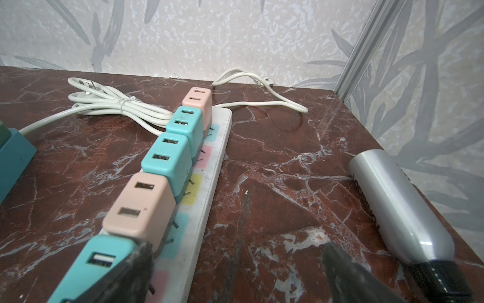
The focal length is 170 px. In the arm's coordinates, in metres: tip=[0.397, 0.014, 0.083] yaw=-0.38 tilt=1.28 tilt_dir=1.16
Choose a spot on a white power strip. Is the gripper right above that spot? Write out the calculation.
White power strip: pixel (205, 209)
Where the gripper would land: (226, 284)
Gap right in the picture ~ -0.022 m
Gap up in the picture ~ 0.047 m
Picture right, in the arm's axes = (cos(yaw), sin(yaw)) = (cos(-0.38), sin(-0.38)) = (0.929, -0.371)
Picture up, in the arm's axes = (-sin(yaw), cos(yaw)) = (0.371, 0.929)
Move = gap right * picture right + gap up * picture up = -0.022 * (0.929, -0.371) + 0.047 * (0.371, 0.929) = (-0.003, 0.052) m
Goal = tip + move = (0.397, 0.014) + (-0.003, 0.052) = (0.394, 0.066) m
Distance to move = sqrt((-0.003)**2 + 0.052**2) = 0.052 m
Lined up (within 0.02 m)? 0.052 >= 0.02, so no
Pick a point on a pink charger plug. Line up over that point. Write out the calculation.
Pink charger plug: pixel (139, 207)
Where the gripper would land: (226, 284)
Gap right in the picture ~ -0.059 m
Gap up in the picture ~ 0.021 m
Picture right, in the arm's axes = (cos(yaw), sin(yaw)) = (cos(-0.38), sin(-0.38)) = (0.929, -0.371)
Picture up, in the arm's axes = (-sin(yaw), cos(yaw)) = (0.371, 0.929)
Move = gap right * picture right + gap up * picture up = -0.059 * (0.929, -0.371) + 0.021 * (0.371, 0.929) = (-0.047, 0.041) m
Goal = tip + move = (0.397, 0.014) + (-0.047, 0.041) = (0.350, 0.055) m
Distance to move = sqrt((-0.047)**2 + 0.041**2) = 0.062 m
Lined up before moving (within 0.02 m)? 0.062 >= 0.02, so no
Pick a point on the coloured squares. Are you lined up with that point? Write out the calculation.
Coloured squares: pixel (192, 194)
Where the gripper would land: (226, 284)
Gap right in the picture ~ -0.036 m
Gap up in the picture ~ 0.060 m
Picture right, in the arm's axes = (cos(yaw), sin(yaw)) = (cos(-0.38), sin(-0.38)) = (0.929, -0.371)
Picture up, in the arm's axes = (-sin(yaw), cos(yaw)) = (0.371, 0.929)
Move = gap right * picture right + gap up * picture up = -0.036 * (0.929, -0.371) + 0.060 * (0.371, 0.929) = (-0.011, 0.069) m
Goal = tip + move = (0.397, 0.014) + (-0.011, 0.069) = (0.386, 0.083) m
Distance to move = sqrt((-0.011)**2 + 0.069**2) = 0.070 m
Lined up (within 0.02 m)? 0.070 >= 0.02, so no
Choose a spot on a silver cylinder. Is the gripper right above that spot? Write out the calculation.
Silver cylinder: pixel (397, 207)
Where the gripper would land: (226, 284)
Gap right in the picture ~ 0.167 m
Gap up in the picture ~ 0.053 m
Picture right, in the arm's axes = (cos(yaw), sin(yaw)) = (cos(-0.38), sin(-0.38)) = (0.929, -0.371)
Picture up, in the arm's axes = (-sin(yaw), cos(yaw)) = (0.371, 0.929)
Move = gap right * picture right + gap up * picture up = 0.167 * (0.929, -0.371) + 0.053 * (0.371, 0.929) = (0.175, -0.013) m
Goal = tip + move = (0.397, 0.014) + (0.175, -0.013) = (0.572, 0.001) m
Distance to move = sqrt(0.175**2 + (-0.013)**2) = 0.175 m
Lined up (within 0.02 m)? 0.175 >= 0.02, so no
